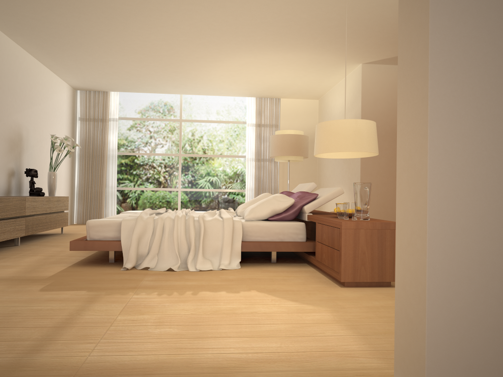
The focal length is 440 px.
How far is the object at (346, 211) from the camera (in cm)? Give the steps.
Edges: (346, 202), (346, 219)
Physical size ≈ 15.5 cm
Size in the image = 219 - 202 = 17 px
Depth = focal length * physical size / size in the image = 440 * 15.5 / 17 = 401.2 cm
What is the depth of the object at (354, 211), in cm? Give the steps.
Edges: (353, 202), (354, 220)
Physical size ≈ 15.7 cm
Size in the image = sqrt((354 - 353)^2 + (220 - 202)^2) = 18 px
Depth = focal length * physical size / size in the image = 440 * 15.7 / 18 = 383.8 cm
